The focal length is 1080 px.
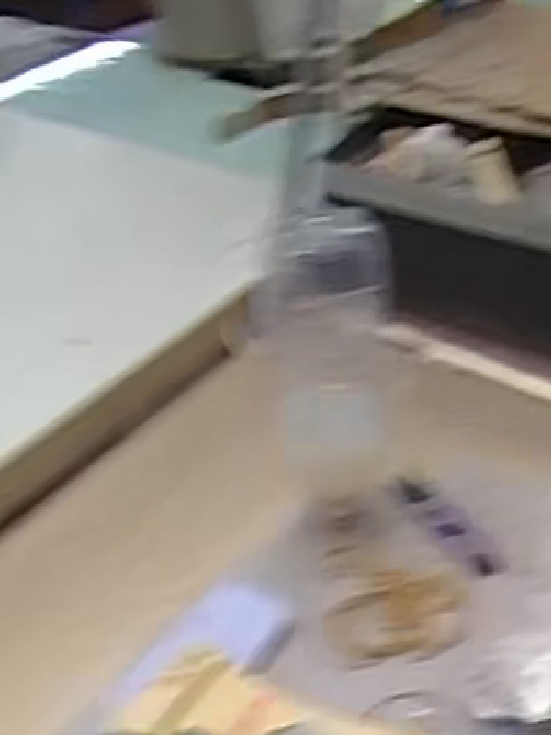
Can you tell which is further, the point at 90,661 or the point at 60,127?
the point at 60,127

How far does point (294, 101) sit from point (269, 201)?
0.503ft

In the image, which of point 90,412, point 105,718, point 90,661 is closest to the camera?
point 105,718

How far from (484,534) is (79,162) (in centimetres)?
56.8

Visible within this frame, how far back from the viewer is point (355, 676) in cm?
55.7

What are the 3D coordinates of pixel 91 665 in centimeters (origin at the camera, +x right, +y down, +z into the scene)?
(-10.3, 16.8, 60.3)

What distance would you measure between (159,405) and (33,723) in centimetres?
25.1

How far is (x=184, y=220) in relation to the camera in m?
0.972

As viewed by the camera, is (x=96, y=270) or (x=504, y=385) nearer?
(x=504, y=385)

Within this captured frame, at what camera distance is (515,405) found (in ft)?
2.458

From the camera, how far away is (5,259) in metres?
0.926

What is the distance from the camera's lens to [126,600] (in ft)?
2.066

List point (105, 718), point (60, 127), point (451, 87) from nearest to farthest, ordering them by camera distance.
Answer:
point (105, 718), point (451, 87), point (60, 127)

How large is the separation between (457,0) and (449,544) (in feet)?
2.169

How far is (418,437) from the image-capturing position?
717 mm

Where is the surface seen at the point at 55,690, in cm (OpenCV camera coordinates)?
(-12.1, 17.8, 59.2)

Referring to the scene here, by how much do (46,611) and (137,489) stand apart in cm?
10.7

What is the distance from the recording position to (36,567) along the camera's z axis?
2.083 feet

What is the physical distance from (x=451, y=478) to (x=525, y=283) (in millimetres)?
177

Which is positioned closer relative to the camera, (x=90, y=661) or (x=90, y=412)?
(x=90, y=661)

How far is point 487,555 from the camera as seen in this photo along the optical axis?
61.9cm

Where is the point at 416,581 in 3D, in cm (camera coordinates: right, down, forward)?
(8.0, 12.2, 60.6)

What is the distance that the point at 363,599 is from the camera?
59.7 centimetres
